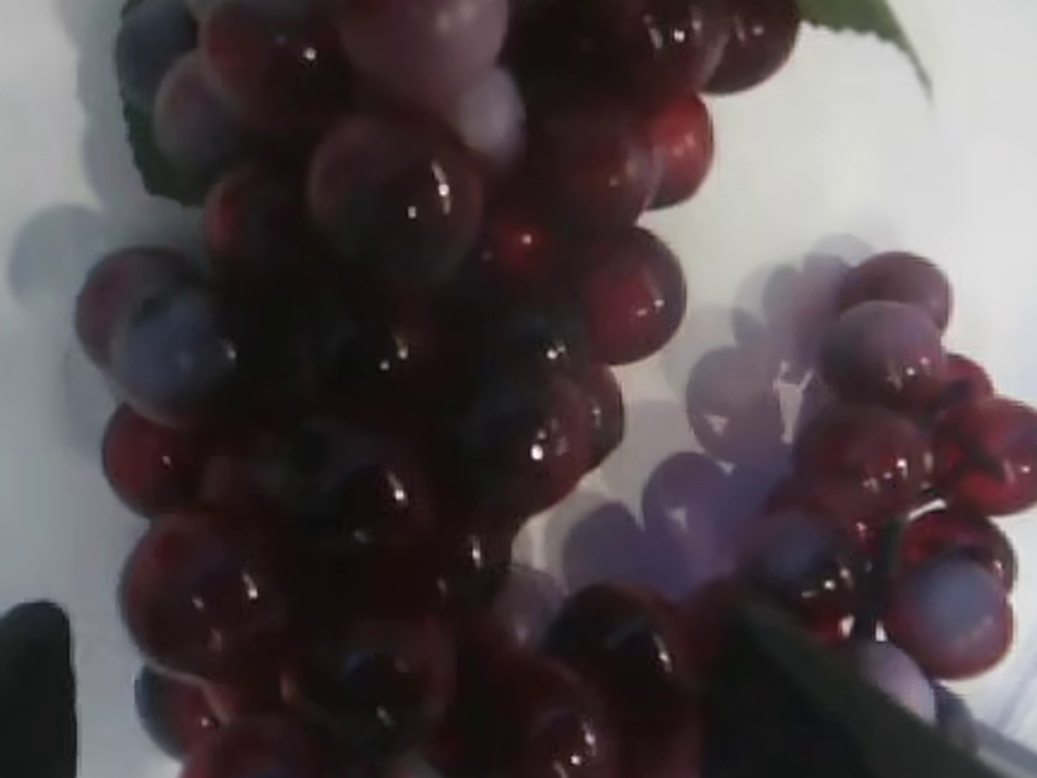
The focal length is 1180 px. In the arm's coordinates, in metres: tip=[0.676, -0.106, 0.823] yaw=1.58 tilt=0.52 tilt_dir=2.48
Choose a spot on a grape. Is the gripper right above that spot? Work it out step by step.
Grape: at (159, 32)
Spot straight below the gripper: (392, 683)
Offset right in the image ≈ -0.018 m
Offset up in the image ≈ 0.077 m
Image right, in the arm's axes = (cos(yaw), sin(yaw)) = (cos(1.58), sin(1.58)) = (-0.009, 1.000)
Image up, in the arm's axes = (-sin(yaw), cos(yaw)) = (-1.000, -0.009)
Move = offset right * image right + offset up * image up = -0.018 * (-0.009, 1.000) + 0.077 * (-1.000, -0.009) = (-0.077, -0.019) m
Target = tip + move = (0.676, -0.106) + (-0.077, -0.019) = (0.599, -0.125) m
Distance to move = sqrt((-0.077)^2 + (-0.019)^2) = 0.079 m
Lined up (within 0.02 m)? 0.079 >= 0.02, so no
